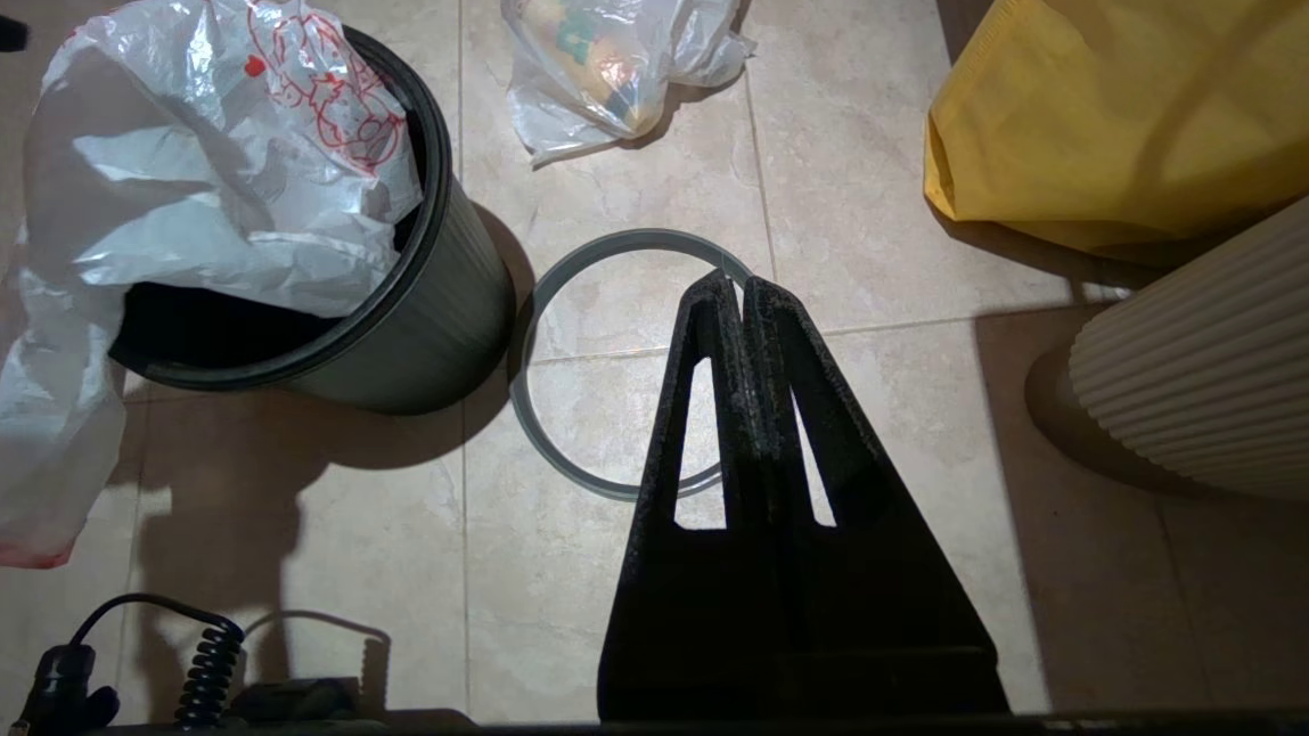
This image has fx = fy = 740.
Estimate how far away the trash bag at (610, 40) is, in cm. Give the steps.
Physical span ≈ 22.6 cm
Edges: (515, 40), (746, 40)
Span in the image = 746 - 515 = 231 px
Depth = focal length × physical span / span in the image = 740 × 22.6 / 231 = 72.4 cm
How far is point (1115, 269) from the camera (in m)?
0.684
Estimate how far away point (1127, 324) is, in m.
0.506
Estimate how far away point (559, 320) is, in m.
0.694
